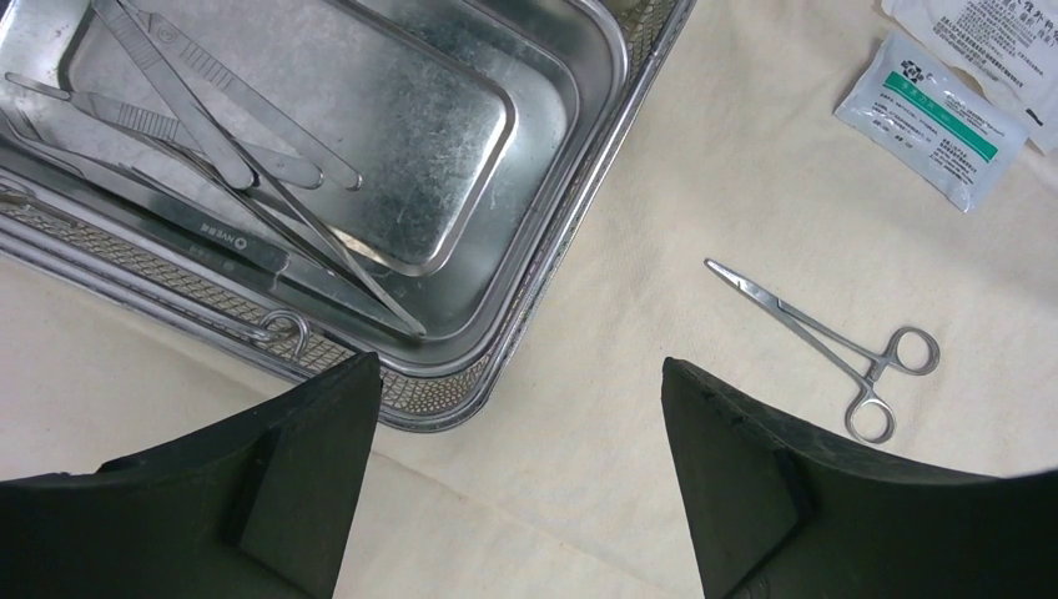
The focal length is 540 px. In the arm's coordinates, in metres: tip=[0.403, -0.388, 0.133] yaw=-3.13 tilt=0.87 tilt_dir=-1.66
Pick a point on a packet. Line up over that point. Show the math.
Packet: at (908, 105)
Spot straight below the gripper: (506, 352)
Error right in the picture ≈ 0.208 m
Error up in the picture ≈ 0.118 m
Picture right, in the arm's axes = (cos(yaw), sin(yaw)) = (cos(-3.13), sin(-3.13)) = (-1.000, -0.012)
Picture up, in the arm's axes = (-sin(yaw), cos(yaw)) = (0.012, -1.000)
Move = error right × picture right + error up × picture up = 0.208 × (-1.000, -0.012) + 0.118 × (0.012, -1.000) = (-0.207, -0.120) m
New position = tip + move = (0.403, -0.388) + (-0.207, -0.120) = (0.196, -0.508) m
Length of the move = √((-0.207)² + (-0.120)²) = 0.239 m
Lined up before the move (within 0.02 m)? 0.239 ≥ 0.02, so no
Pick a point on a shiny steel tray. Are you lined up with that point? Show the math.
Shiny steel tray: at (515, 65)
Spot straight below the gripper: (506, 352)
Error right in the picture ≈ 0.008 m
Error up in the picture ≈ 0.126 m
Picture right, in the arm's axes = (cos(yaw), sin(yaw)) = (cos(-3.13), sin(-3.13)) = (-1.000, -0.012)
Picture up, in the arm's axes = (-sin(yaw), cos(yaw)) = (0.012, -1.000)
Move = error right × picture right + error up × picture up = 0.008 × (-1.000, -0.012) + 0.126 × (0.012, -1.000) = (-0.006, -0.126) m
New position = tip + move = (0.403, -0.388) + (-0.006, -0.126) = (0.397, -0.514) m
Length of the move = √((-0.006)² + (-0.126)²) = 0.126 m
Lined up (within 0.02 m)? 0.126 ≥ 0.02, so no
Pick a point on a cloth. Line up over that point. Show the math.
Cloth: at (751, 186)
Spot straight below the gripper: (506, 352)
Error right in the picture ≈ 0.127 m
Error up in the picture ≈ 0.076 m
Picture right, in the arm's axes = (cos(yaw), sin(yaw)) = (cos(-3.13), sin(-3.13)) = (-1.000, -0.012)
Picture up, in the arm's axes = (-sin(yaw), cos(yaw)) = (0.012, -1.000)
Move = error right × picture right + error up × picture up = 0.127 × (-1.000, -0.012) + 0.076 × (0.012, -1.000) = (-0.126, -0.078) m
New position = tip + move = (0.403, -0.388) + (-0.126, -0.078) = (0.277, -0.466) m
Length of the move = √((-0.126)² + (-0.078)²) = 0.148 m
Lined up before the move (within 0.02 m)? 0.148 ≥ 0.02, so no
